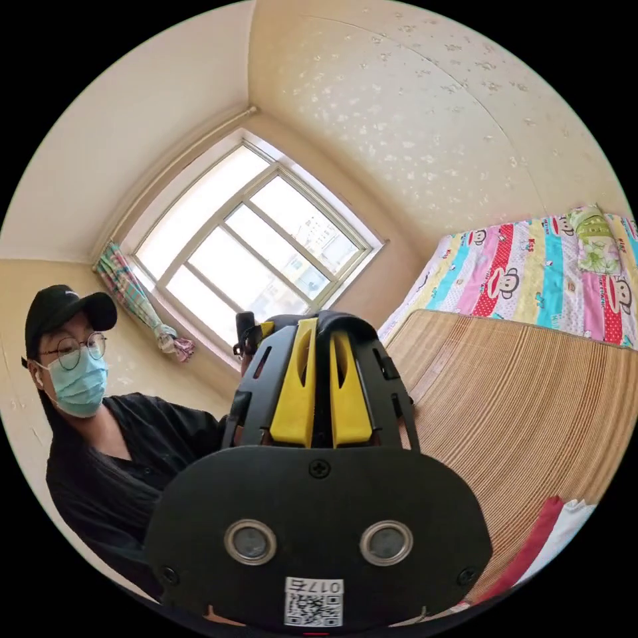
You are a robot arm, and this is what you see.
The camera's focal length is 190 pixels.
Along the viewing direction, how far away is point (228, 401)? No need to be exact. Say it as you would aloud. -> One hundred forty-five centimetres
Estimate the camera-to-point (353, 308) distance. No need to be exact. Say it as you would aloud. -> One hundred fifty-two centimetres
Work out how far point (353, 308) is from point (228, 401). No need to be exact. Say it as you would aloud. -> One hundred thirty-four centimetres
